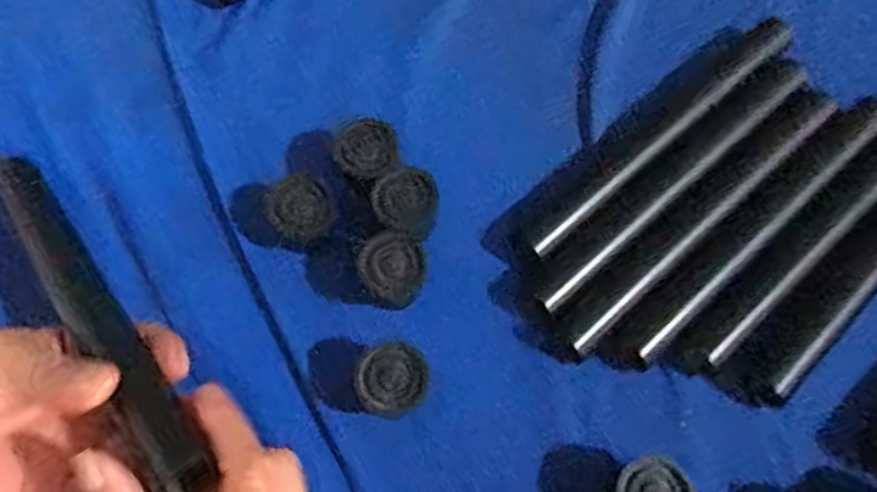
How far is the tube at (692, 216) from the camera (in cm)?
39.3
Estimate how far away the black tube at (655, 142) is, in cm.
41.3
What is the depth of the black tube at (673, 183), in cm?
40.2
